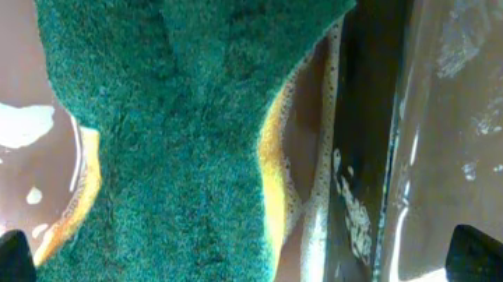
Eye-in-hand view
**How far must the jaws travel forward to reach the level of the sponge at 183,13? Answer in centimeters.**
2.3 centimeters

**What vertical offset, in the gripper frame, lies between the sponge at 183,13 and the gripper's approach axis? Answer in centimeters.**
Up: 4.5 centimeters

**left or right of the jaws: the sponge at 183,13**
Left

